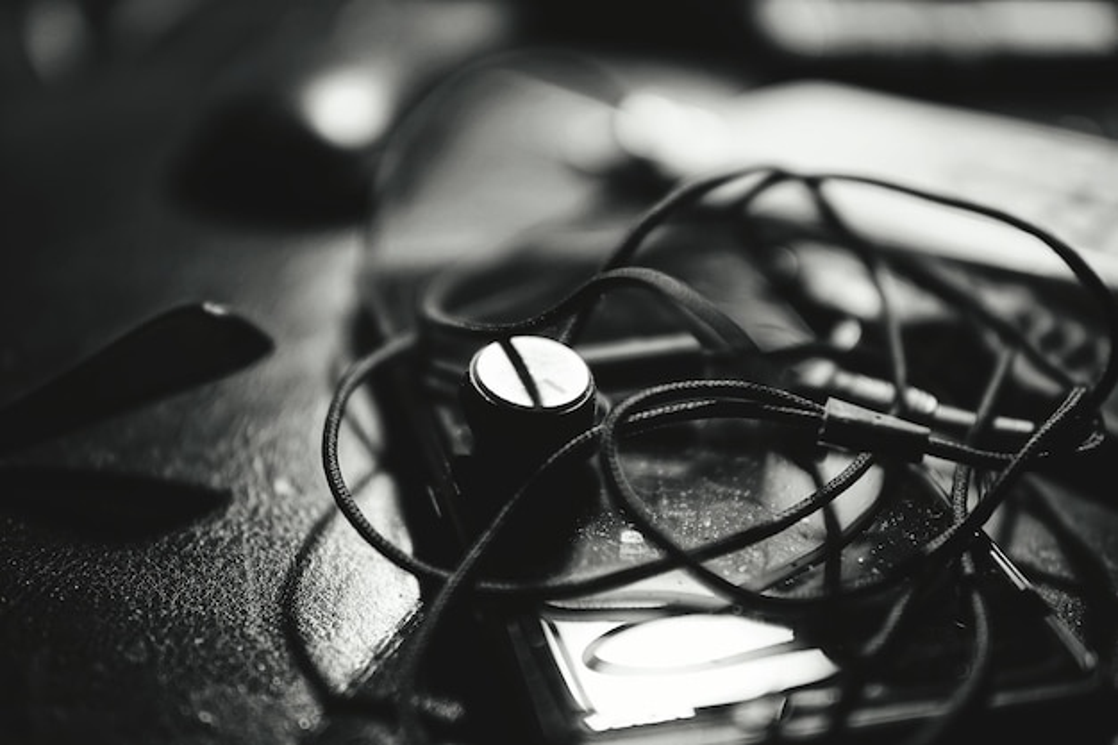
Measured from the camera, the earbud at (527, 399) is fourteen centimetres away.
